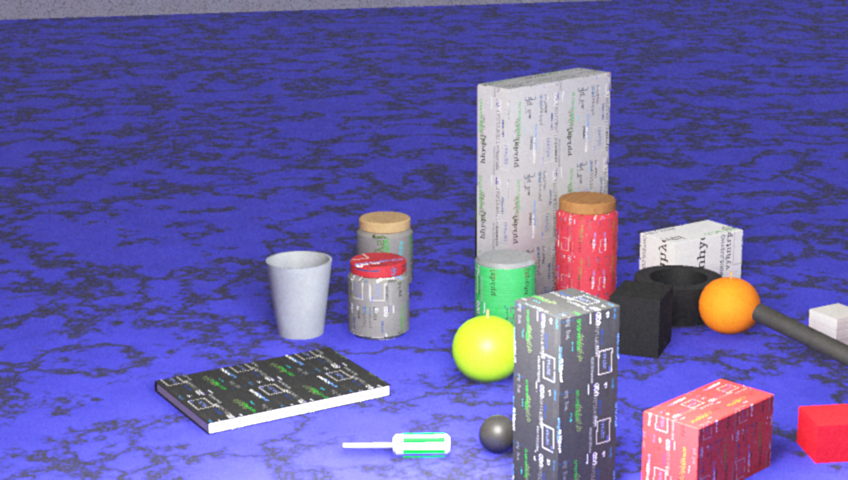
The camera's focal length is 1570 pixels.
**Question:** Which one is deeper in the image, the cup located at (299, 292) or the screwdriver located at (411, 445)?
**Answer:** the cup

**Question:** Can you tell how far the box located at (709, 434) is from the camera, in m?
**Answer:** 1.47 metres

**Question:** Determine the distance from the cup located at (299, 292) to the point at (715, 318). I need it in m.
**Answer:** 0.51 metres

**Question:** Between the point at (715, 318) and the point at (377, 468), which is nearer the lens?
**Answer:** the point at (377, 468)

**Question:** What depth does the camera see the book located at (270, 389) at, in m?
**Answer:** 1.74 metres

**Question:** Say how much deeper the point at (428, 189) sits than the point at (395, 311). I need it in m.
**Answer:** 0.79 metres

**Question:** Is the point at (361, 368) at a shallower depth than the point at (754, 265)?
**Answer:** yes

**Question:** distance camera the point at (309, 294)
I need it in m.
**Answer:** 1.92 metres

